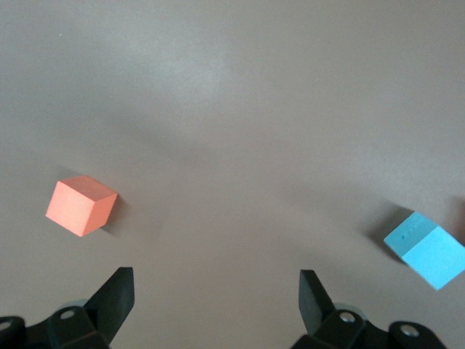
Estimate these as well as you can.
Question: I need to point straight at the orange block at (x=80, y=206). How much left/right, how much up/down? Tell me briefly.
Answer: 208mm to the left and 2mm up in the gripper frame.

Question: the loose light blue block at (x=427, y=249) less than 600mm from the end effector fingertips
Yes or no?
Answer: yes

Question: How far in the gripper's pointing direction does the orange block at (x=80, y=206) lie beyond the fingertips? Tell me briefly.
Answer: 231mm from the fingertips.

